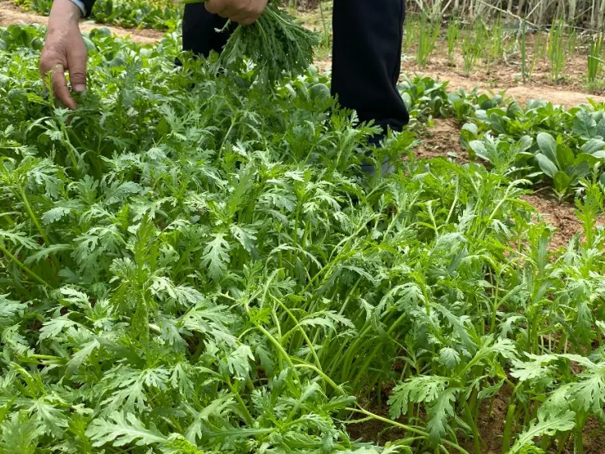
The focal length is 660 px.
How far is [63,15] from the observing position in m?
2.53

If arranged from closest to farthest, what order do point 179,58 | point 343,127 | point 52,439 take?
1. point 52,439
2. point 343,127
3. point 179,58

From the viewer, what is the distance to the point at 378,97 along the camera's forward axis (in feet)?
9.73

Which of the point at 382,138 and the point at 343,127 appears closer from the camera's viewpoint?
the point at 343,127

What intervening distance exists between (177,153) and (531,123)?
216 centimetres

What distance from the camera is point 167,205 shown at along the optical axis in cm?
199

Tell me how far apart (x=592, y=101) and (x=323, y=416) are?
3.10 metres

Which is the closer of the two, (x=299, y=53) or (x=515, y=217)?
(x=515, y=217)

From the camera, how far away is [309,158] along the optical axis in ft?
7.62

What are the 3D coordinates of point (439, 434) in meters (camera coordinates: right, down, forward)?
(0.29, 0.44, 1.38)

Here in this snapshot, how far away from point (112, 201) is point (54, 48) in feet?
3.02

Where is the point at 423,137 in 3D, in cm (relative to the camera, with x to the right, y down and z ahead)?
(70, -52, 380)

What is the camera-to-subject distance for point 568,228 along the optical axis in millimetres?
2811

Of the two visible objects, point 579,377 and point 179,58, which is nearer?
point 579,377

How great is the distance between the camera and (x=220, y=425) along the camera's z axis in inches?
52.5

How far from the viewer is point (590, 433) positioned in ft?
5.63

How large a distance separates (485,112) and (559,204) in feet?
2.88

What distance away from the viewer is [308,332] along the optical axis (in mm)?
1801

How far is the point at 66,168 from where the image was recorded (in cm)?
235

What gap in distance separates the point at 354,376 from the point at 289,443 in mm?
590

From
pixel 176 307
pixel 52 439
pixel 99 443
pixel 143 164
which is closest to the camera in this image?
pixel 99 443

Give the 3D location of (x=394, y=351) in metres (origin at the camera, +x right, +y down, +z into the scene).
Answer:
(0.26, 0.35, 1.83)

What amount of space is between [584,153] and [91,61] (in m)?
2.47
